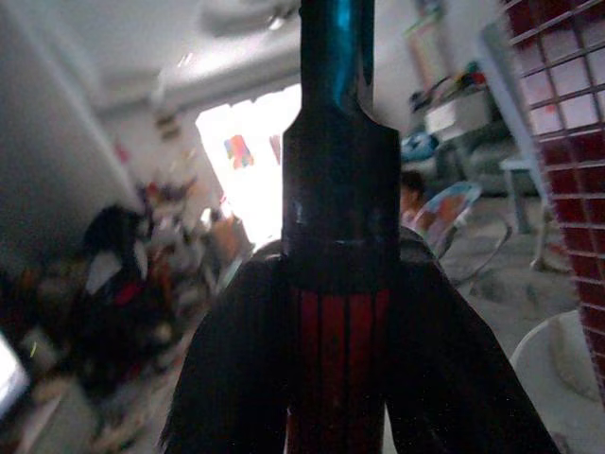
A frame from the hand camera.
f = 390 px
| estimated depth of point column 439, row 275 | 2.8 in. |
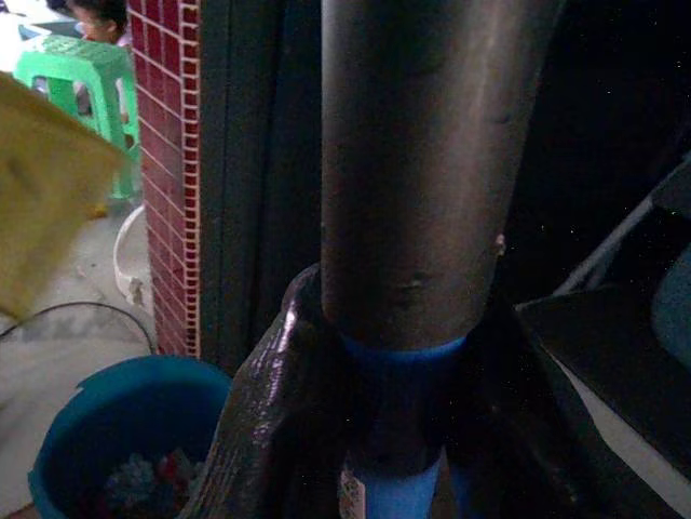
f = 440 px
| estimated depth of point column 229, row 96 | 23.0 in. |
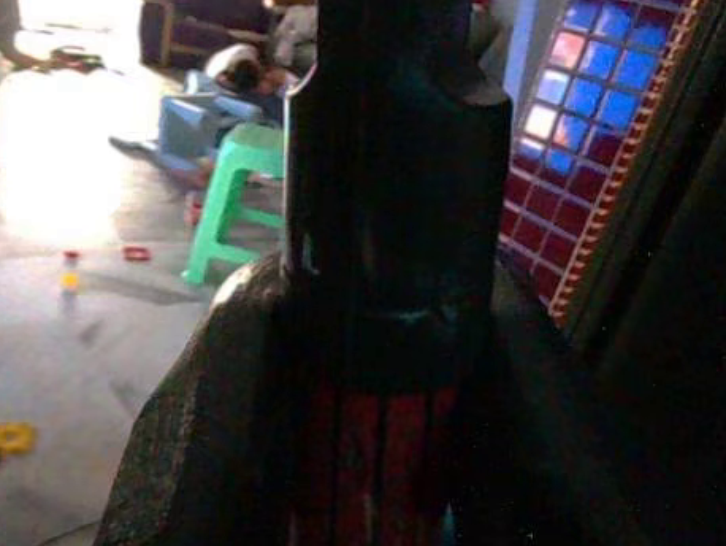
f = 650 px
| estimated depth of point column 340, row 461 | 2.9 in. |
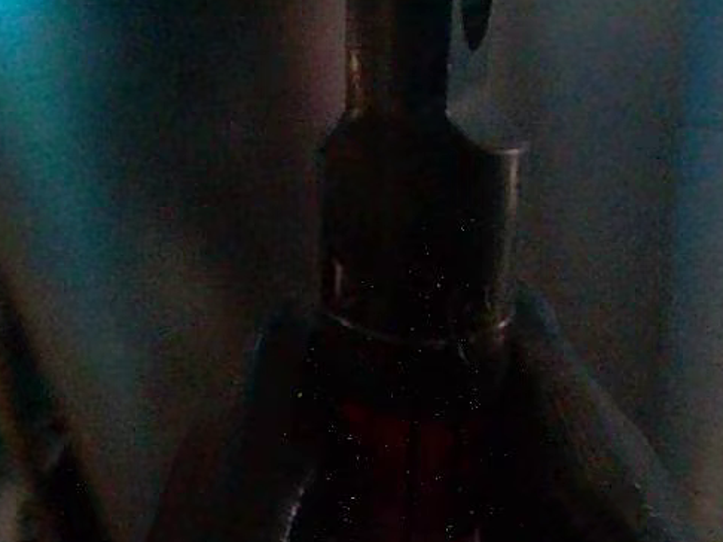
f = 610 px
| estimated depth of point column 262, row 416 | 2.5 in. |
